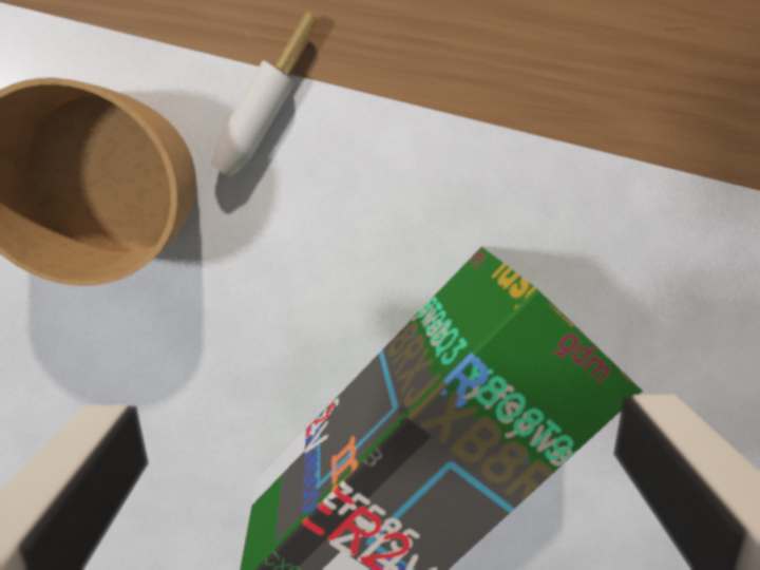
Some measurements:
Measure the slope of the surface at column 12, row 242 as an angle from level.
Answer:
89 degrees.
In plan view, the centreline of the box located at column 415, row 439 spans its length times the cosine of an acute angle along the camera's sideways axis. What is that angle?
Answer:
47 degrees.
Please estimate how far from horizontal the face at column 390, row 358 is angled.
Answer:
90 degrees.
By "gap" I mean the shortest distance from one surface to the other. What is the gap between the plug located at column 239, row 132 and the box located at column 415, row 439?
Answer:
7 centimeters.
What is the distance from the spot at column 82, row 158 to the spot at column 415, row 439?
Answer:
12 centimeters.
